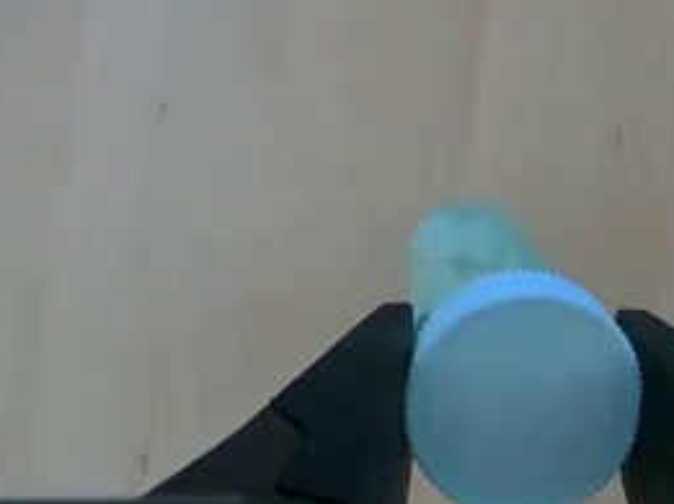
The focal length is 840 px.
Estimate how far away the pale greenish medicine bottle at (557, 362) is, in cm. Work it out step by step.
True span ~ 2.4 cm
Edge pixels: (412, 360), (639, 364)
Apparent span = sqrt((639 - 412)**2 + (364 - 360)**2) = 227 px
Depth = focal length * true span / apparent span = 840 * 2.4 / 227 = 8.9 cm
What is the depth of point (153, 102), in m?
0.193
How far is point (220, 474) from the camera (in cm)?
6.3
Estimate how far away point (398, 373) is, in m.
0.086
